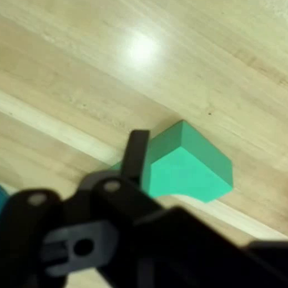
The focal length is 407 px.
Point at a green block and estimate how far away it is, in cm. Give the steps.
Location: (190, 175)
Opposite edges: (186, 195), (192, 125)
Size in pixels = √((192 − 186)² + (195 − 125)²) = 70 px
Actual size ≈ 6.7 cm
Depth = focal length × actual size / size in pixels = 407 × 6.7 / 70 = 39.0 cm
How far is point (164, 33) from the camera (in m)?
0.330
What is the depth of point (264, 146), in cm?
39.7
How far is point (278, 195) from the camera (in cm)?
43.9
